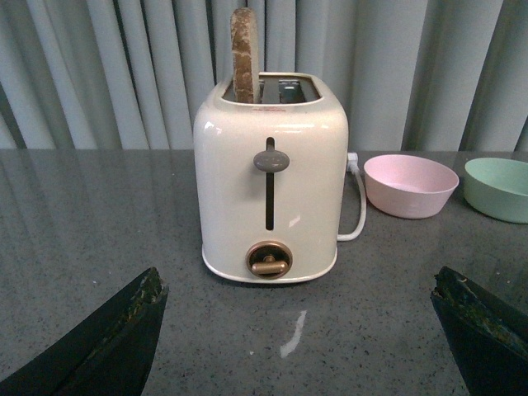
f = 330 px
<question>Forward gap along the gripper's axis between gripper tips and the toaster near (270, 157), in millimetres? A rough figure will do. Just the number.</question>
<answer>127</answer>
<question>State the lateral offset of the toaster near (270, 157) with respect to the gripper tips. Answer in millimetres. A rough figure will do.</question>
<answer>6 left</answer>
